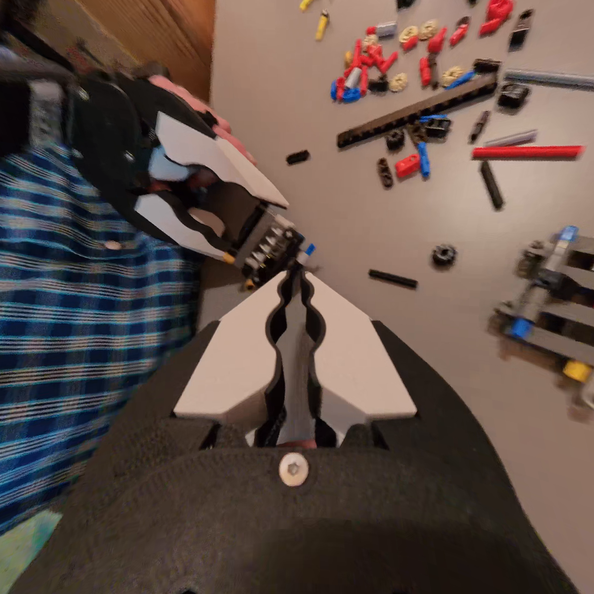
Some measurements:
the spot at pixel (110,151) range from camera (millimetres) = 179
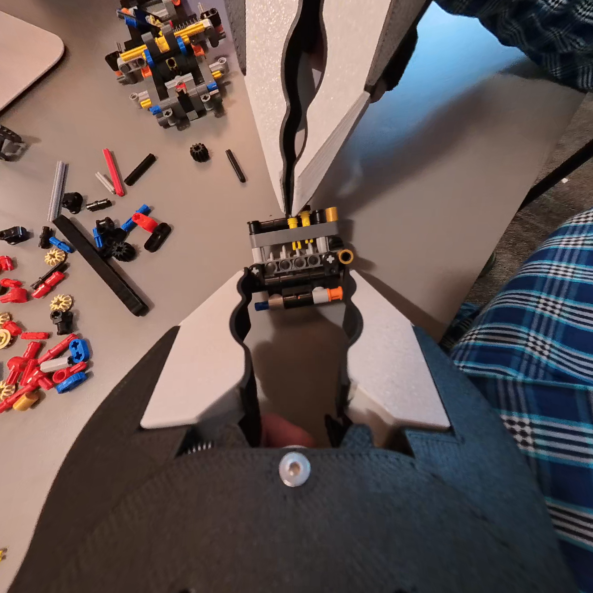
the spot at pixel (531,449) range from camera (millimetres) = 73
